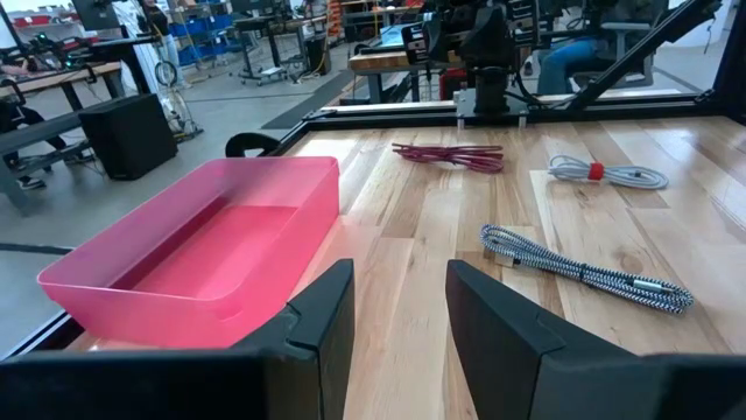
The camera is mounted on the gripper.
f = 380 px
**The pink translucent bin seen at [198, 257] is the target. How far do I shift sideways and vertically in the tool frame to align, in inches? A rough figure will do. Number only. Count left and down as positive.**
[+8, +5]

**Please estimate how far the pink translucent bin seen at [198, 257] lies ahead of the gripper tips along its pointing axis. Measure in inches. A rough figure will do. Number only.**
11

